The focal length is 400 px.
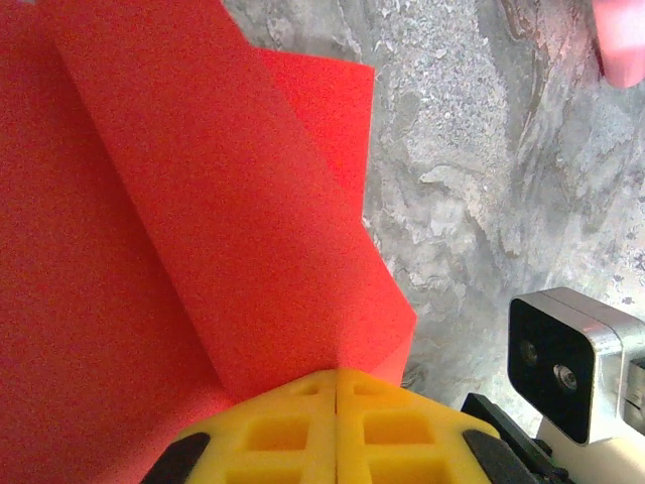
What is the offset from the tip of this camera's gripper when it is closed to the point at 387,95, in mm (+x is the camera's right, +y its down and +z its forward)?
(16, -77, 19)

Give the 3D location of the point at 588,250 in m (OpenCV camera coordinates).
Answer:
(0.231, 0.007, 0.347)

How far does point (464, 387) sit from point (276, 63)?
19.7cm

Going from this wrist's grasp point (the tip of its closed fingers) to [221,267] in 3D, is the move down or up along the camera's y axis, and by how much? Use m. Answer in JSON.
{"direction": "up", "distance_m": 0.031}

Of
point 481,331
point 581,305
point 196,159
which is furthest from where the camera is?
point 481,331

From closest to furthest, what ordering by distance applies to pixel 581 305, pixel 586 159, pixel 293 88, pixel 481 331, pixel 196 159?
pixel 196 159 < pixel 293 88 < pixel 581 305 < pixel 481 331 < pixel 586 159

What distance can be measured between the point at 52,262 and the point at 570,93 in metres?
0.252

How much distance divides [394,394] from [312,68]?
7.3 cm

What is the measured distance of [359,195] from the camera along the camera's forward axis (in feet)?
0.365

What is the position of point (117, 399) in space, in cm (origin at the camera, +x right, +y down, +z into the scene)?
(-3.6, 2.7, 6.6)

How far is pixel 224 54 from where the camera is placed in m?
0.061

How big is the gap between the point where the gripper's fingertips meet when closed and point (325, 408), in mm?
23

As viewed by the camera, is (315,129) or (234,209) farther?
(315,129)

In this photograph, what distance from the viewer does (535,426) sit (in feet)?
1.248

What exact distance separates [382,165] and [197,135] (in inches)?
2.72

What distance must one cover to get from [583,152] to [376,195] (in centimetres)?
21.6

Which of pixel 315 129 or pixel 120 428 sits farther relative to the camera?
pixel 315 129

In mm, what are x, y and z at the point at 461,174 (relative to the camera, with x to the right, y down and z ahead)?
(52, -26, 154)

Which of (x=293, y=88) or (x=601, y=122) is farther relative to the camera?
(x=601, y=122)

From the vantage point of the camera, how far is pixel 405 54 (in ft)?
0.372

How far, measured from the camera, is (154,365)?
0.227 ft

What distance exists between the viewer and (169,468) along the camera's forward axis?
55mm

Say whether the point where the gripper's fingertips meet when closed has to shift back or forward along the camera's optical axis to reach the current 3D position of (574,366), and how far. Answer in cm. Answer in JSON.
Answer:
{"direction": "forward", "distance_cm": 3.6}

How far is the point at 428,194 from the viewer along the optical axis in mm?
140

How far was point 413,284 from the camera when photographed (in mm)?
149

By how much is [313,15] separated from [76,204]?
6.4cm

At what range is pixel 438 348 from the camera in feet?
0.589
